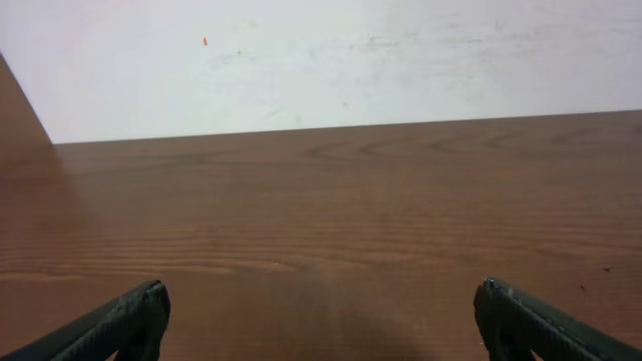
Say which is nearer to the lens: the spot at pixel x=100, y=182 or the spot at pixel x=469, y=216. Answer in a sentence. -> Looking at the spot at pixel x=100, y=182 and the spot at pixel x=469, y=216, the camera sits closer to the spot at pixel x=469, y=216.
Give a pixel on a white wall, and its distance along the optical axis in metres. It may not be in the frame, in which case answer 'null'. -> x=321, y=60, 0.56 metres
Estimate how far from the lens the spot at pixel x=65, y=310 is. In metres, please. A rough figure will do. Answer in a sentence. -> The range from the camera to the spot at pixel x=65, y=310 is 0.30 metres.
